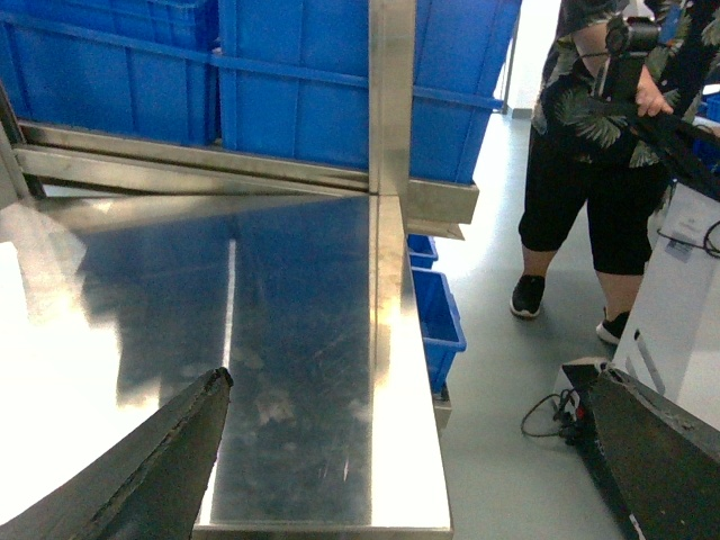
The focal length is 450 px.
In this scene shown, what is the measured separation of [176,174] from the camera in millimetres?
736

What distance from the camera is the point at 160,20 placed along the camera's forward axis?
0.737 meters

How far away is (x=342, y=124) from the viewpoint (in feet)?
2.517

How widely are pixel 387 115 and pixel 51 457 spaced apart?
22.76 inches

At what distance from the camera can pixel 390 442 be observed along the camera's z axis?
317 mm

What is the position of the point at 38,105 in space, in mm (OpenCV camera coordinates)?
(-595, -318, 813)

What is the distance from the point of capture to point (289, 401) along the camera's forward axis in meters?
0.350

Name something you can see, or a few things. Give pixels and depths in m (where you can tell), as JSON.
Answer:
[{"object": "floor", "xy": [506, 406]}, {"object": "person", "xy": [596, 147], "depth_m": 1.260}]

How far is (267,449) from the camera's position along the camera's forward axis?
0.310 meters

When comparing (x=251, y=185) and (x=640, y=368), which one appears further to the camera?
(x=640, y=368)

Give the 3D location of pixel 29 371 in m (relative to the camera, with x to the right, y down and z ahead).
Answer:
(-0.282, 0.076, 0.375)

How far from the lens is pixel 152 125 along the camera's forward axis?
822 mm

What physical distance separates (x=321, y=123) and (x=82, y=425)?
592 mm

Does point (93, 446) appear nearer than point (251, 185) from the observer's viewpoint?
Yes

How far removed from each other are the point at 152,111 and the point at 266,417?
70.0 cm

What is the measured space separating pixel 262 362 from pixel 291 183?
1.469 feet

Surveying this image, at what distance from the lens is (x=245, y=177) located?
0.761 meters
